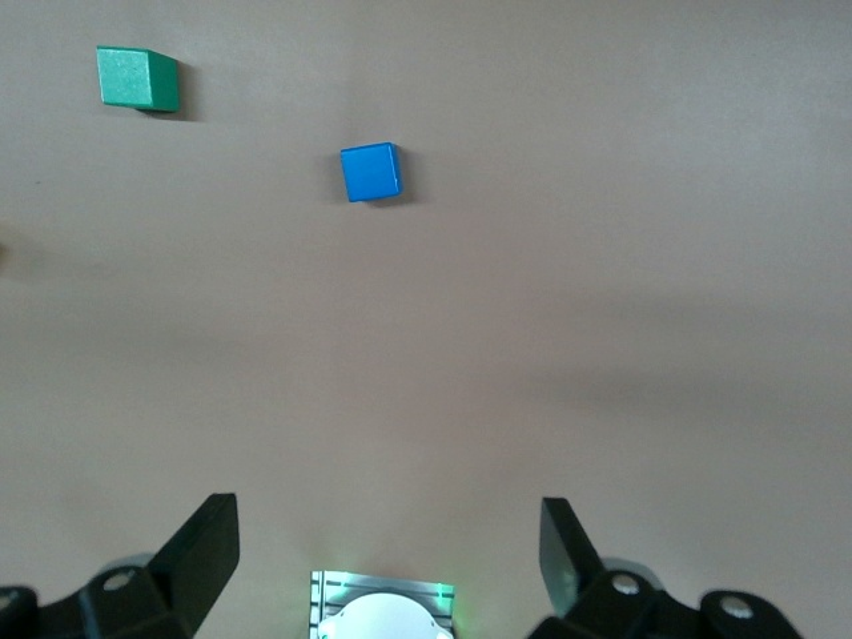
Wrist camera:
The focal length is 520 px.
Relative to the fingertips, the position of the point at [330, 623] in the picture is lower.
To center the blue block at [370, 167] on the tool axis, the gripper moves 4.1 cm to the left and 16.6 cm up.
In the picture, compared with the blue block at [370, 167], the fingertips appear lower.
